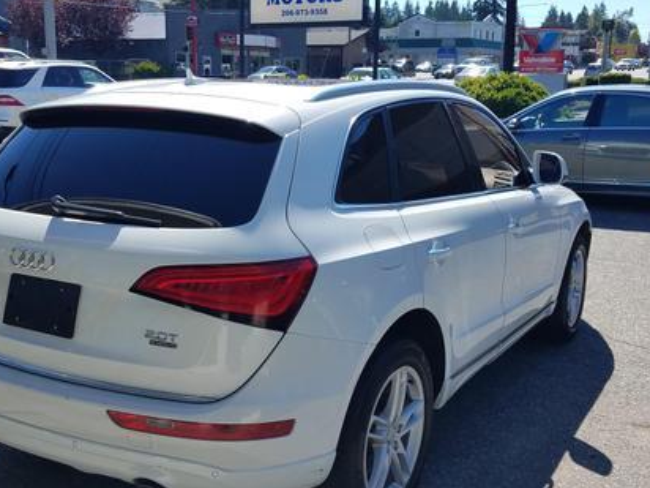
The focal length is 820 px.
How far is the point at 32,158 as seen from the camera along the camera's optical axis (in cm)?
332

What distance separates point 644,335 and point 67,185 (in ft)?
14.3

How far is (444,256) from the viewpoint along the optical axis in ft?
11.5

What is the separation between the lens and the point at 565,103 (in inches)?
427

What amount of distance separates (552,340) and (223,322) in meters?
3.52

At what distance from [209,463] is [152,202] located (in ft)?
3.02

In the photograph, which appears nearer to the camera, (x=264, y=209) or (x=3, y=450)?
(x=264, y=209)

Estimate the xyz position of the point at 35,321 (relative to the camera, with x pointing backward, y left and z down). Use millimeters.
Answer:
(-2889, 1015, 271)

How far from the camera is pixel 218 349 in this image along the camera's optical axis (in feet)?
8.65

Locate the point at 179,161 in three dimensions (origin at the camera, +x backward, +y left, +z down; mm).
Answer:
(-2975, 528, -297)

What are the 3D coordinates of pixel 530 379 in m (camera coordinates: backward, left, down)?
(-4.99, -1.26, 0.83)

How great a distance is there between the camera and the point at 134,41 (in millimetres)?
60585

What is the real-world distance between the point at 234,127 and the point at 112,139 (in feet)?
1.69

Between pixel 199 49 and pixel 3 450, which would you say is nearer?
pixel 3 450

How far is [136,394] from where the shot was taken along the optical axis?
8.98ft

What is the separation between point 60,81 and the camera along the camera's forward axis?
684 inches

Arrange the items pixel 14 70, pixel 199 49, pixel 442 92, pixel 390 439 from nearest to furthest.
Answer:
pixel 390 439, pixel 442 92, pixel 14 70, pixel 199 49

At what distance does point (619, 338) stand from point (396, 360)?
321cm

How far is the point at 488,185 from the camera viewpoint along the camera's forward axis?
427 cm

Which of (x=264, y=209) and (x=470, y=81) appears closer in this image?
(x=264, y=209)

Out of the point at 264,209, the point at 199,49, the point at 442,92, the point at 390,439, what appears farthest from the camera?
the point at 199,49

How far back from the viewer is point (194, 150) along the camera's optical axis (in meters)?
2.99

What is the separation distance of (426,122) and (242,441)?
1.90 m
